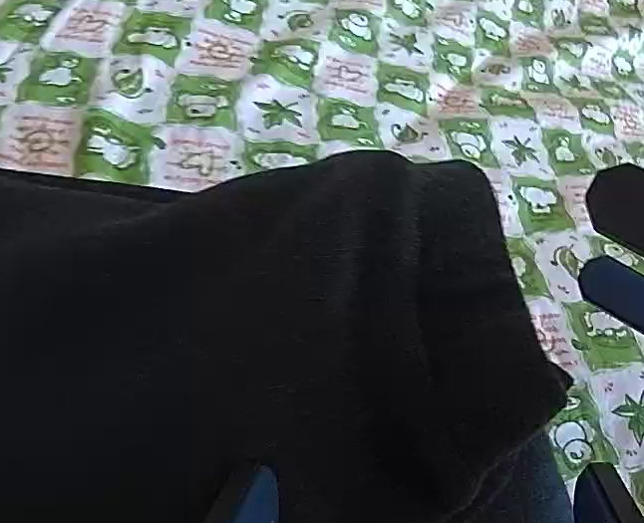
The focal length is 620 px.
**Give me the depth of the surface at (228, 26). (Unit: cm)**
roughly 35.1 cm

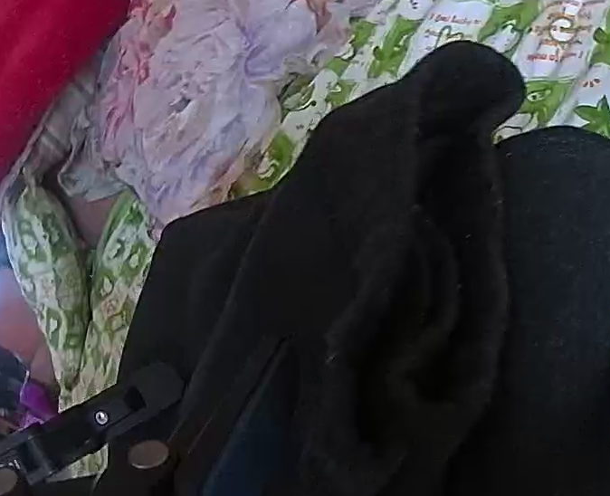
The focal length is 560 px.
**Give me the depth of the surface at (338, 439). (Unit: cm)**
roughly 11.1 cm

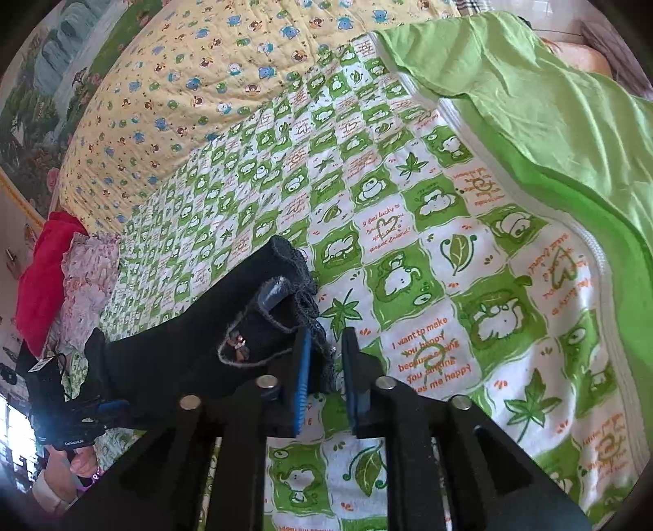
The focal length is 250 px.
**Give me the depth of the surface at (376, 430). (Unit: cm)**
roughly 6.6 cm

